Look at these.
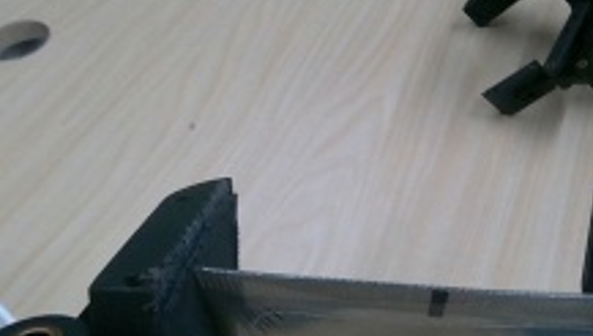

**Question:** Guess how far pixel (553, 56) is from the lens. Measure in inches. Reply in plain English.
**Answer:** I'd estimate 13.2 in.

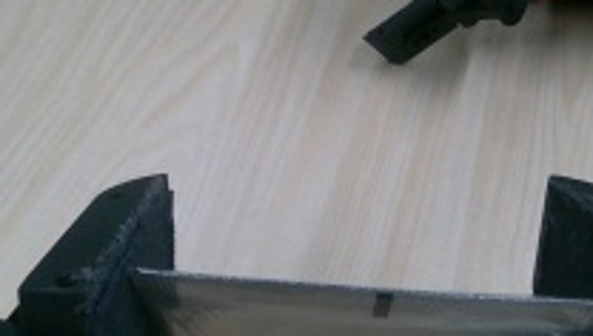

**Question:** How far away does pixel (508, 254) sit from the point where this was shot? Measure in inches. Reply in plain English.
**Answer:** About 9.9 in.

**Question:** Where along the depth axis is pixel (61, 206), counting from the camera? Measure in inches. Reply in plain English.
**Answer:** Looks like 10.3 in.

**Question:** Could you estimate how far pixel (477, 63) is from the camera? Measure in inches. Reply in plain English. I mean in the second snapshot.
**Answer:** It's 12.5 in away.

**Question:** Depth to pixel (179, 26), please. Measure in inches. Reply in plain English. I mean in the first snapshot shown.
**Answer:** Approximately 18.4 in.

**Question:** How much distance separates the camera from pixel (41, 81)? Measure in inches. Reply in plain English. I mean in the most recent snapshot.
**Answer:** The camera is 12.1 in from pixel (41, 81).

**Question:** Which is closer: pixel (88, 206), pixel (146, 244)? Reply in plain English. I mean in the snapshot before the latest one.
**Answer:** That's pixel (146, 244).

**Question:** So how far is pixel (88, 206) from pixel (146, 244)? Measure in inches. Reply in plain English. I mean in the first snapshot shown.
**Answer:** Best guess: 11.6 in.

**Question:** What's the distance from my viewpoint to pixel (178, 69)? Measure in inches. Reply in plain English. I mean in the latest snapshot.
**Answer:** It's 12.4 in away.

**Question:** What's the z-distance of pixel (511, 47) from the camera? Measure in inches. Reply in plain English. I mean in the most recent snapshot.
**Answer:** That's 12.9 in.

